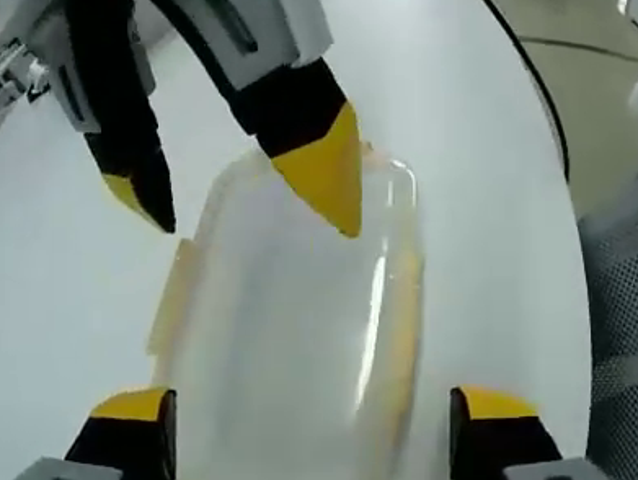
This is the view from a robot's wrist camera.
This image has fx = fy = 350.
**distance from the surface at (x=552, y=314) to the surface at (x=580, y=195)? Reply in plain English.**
The distance from the surface at (x=552, y=314) to the surface at (x=580, y=195) is 1.12 meters.

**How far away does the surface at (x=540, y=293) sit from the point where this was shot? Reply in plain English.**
The camera's distance to the surface at (x=540, y=293) comes out to 0.18 meters.

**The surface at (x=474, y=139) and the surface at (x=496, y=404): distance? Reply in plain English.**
The real-world distance between the surface at (x=474, y=139) and the surface at (x=496, y=404) is approximately 0.21 meters.

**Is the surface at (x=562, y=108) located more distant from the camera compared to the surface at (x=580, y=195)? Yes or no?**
yes

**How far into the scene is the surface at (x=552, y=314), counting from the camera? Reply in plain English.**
Measured from the camera, the surface at (x=552, y=314) is 0.17 meters away.

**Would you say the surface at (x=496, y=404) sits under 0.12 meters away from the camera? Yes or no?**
yes

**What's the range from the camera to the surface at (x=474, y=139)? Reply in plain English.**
The distance from the camera to the surface at (x=474, y=139) is 0.24 meters.

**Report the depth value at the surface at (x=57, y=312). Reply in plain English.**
Along the camera's viewing axis, the surface at (x=57, y=312) is 0.27 meters out.

